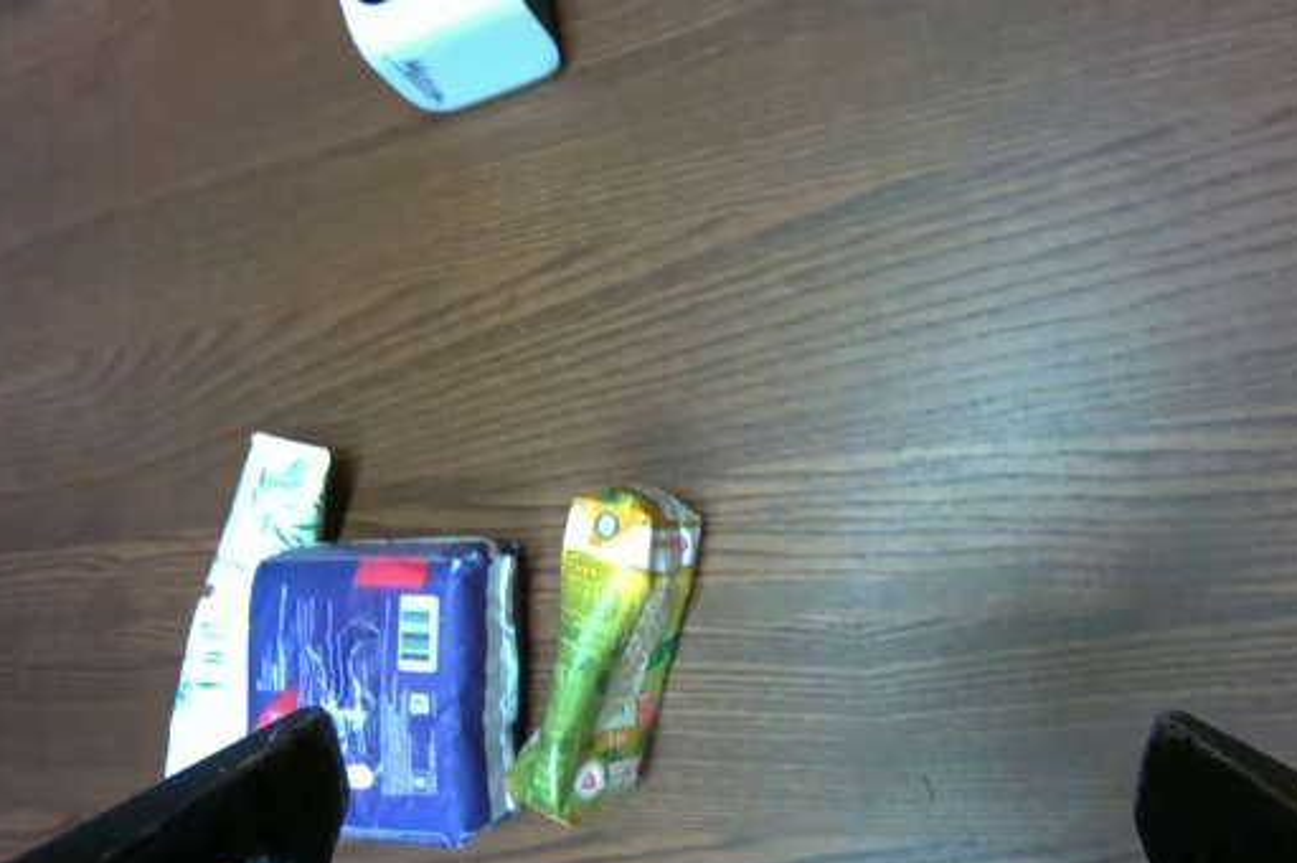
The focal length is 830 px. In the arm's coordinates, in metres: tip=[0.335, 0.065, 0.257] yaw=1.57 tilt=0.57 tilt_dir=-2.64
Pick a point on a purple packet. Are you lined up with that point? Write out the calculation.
Purple packet: at (379, 630)
Spot straight below the gripper: (925, 574)
Gap right in the picture ≈ -0.236 m
Gap up in the picture ≈ -0.029 m
Picture right, in the arm's axes = (cos(yaw), sin(yaw)) = (cos(1.57), sin(1.57)) = (0.001, 1.000)
Picture up, in the arm's axes = (-sin(yaw), cos(yaw)) = (-1.000, 0.001)
Move = gap right · picture right + gap up · picture up = -0.236 · (0.001, 1.000) + (-0.029) · (-1.000, 0.001) = (0.029, -0.236) m
Target = tip + move = (0.335, 0.065) + (0.029, -0.236) = (0.364, -0.171) m
Length of the move = √(0.029² + (-0.236)²) = 0.238 m
Lined up (within 0.02 m)? 0.238 ≥ 0.02, so no
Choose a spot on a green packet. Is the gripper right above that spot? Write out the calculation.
Green packet: at (633, 529)
Spot straight below the gripper: (925, 574)
Gap right in the picture ≈ -0.112 m
Gap up in the picture ≈ 0.019 m
Picture right, in the arm's axes = (cos(yaw), sin(yaw)) = (cos(1.57), sin(1.57)) = (0.001, 1.000)
Picture up, in the arm's axes = (-sin(yaw), cos(yaw)) = (-1.000, 0.001)
Move = gap right · picture right + gap up · picture up = -0.112 · (0.001, 1.000) + 0.019 · (-1.000, 0.001) = (-0.019, -0.112) m
Target = tip + move = (0.335, 0.065) + (-0.019, -0.112) = (0.316, -0.047) m
Length of the move = √((-0.019)² + (-0.112)²) = 0.114 m
Lined up (within 0.02 m)? 0.114 ≥ 0.02, so no
